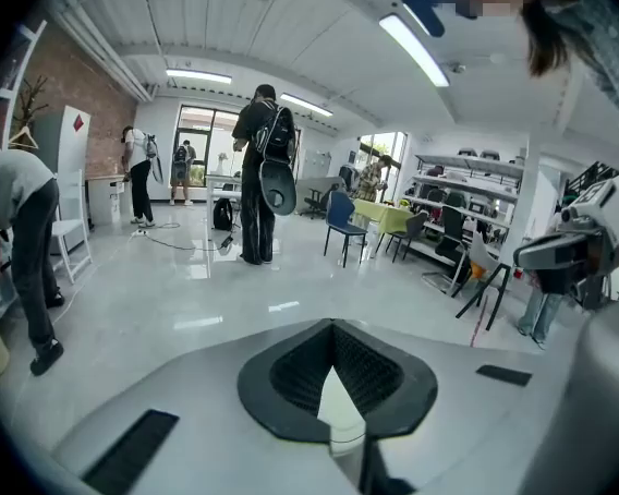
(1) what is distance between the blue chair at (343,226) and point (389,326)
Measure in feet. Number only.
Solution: 4.2
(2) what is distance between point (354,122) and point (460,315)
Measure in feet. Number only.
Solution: 16.1
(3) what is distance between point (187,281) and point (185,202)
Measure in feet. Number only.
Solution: 11.3
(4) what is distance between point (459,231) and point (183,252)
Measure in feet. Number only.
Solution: 10.3
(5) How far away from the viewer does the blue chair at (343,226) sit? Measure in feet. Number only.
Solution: 6.5
